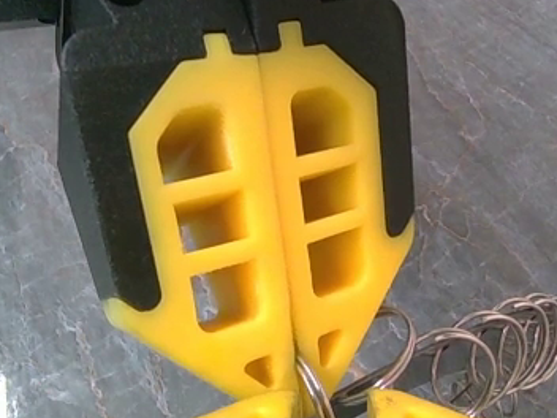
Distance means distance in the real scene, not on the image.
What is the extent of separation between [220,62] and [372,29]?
0.026m

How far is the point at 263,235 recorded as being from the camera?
94 millimetres

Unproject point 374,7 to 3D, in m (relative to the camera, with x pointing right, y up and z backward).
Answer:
(0.015, 0.032, -0.095)

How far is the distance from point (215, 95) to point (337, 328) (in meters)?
0.044

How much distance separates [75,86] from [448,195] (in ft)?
0.969

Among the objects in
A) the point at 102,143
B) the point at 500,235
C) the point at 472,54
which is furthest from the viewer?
the point at 472,54

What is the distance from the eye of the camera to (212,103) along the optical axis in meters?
0.087

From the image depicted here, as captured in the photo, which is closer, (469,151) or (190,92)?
(190,92)

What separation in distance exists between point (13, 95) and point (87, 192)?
344mm

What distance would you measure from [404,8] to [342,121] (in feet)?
1.276

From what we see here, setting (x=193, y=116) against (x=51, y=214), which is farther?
(x=51, y=214)

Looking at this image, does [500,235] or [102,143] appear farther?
[500,235]

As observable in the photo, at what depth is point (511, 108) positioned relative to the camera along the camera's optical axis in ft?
1.281

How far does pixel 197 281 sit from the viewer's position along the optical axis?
0.371 feet

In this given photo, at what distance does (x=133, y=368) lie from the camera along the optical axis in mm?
289

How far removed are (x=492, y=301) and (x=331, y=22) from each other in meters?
0.249

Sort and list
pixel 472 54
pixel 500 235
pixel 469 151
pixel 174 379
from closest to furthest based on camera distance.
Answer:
pixel 174 379
pixel 500 235
pixel 469 151
pixel 472 54

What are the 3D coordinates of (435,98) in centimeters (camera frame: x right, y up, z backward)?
(10.3, 7.2, -39.5)

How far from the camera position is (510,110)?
389mm

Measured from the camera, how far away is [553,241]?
0.328m

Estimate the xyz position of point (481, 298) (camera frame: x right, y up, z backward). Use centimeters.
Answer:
(10.4, -4.5, -30.8)

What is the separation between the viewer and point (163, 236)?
0.088m

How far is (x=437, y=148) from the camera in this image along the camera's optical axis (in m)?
0.369
